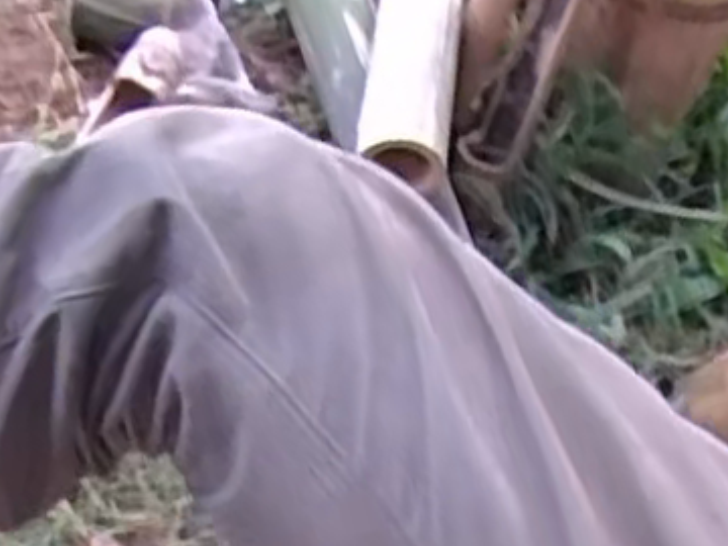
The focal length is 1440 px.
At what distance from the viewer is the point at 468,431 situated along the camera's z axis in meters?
0.457

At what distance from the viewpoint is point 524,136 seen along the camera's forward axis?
36.26 inches

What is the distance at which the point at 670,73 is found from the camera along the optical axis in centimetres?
91.6

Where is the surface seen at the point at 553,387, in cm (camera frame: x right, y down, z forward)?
(6.1, 3.7, 48.0)

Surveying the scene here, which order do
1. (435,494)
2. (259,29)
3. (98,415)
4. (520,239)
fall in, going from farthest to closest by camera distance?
(259,29) → (520,239) → (98,415) → (435,494)

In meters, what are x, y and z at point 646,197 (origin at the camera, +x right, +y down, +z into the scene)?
(0.179, -0.049, 0.942)

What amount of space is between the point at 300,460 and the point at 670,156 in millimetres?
520

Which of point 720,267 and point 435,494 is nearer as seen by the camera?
point 435,494

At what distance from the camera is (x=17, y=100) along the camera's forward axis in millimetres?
910

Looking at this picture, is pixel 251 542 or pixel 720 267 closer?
pixel 251 542

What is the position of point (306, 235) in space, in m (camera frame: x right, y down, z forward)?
(-0.020, -0.013, 0.495)

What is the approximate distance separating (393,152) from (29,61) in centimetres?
27.6

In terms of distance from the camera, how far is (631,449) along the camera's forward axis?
47.8cm

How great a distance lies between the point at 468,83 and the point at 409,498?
0.538 meters

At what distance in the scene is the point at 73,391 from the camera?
0.487 metres

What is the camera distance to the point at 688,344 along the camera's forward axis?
924mm

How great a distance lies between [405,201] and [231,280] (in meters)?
0.088

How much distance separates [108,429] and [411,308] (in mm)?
116

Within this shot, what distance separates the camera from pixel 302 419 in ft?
1.497

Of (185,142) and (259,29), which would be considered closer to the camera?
(185,142)

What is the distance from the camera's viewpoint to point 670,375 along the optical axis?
0.915 metres

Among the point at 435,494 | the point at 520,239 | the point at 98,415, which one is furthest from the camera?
the point at 520,239

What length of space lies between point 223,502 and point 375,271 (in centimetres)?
9.2
